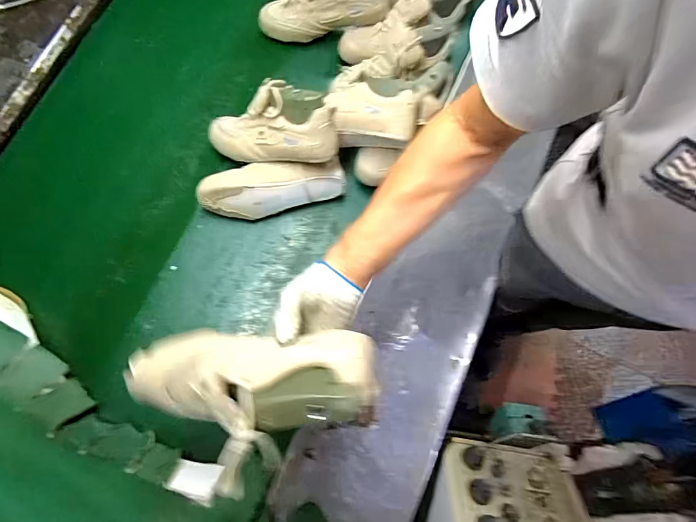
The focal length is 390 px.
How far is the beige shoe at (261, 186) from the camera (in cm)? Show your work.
Edges: (200, 206), (342, 167)
Actual size parallel to the image plane ≈ 28.3 cm
Size in the image = √((342 − 200)² + (206 − 167)²) = 147 px
Distance = focal length × actual size / size in the image = 390 × 28.3 / 147 = 75.1 cm
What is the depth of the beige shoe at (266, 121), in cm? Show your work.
Edges: (208, 130), (336, 130)
Actual size parallel to the image plane ≈ 23.6 cm
Size in the image = 336 − 208 = 128 px
Distance = focal length × actual size / size in the image = 390 × 23.6 / 128 = 71.9 cm
